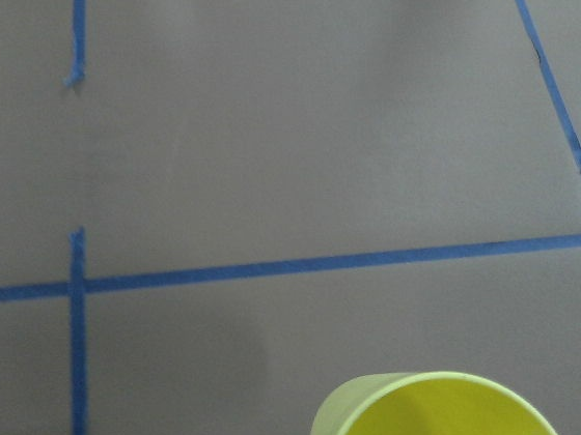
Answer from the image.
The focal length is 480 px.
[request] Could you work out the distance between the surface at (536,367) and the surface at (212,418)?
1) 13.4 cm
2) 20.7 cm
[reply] 2
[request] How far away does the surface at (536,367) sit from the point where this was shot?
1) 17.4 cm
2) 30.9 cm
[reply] 2
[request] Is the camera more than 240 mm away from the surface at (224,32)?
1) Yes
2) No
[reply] 1
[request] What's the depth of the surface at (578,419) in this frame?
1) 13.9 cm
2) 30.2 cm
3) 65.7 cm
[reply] 2
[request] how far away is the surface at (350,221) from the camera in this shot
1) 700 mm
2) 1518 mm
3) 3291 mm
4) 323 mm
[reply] 4
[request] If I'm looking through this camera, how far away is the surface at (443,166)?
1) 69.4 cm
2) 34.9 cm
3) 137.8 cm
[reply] 2
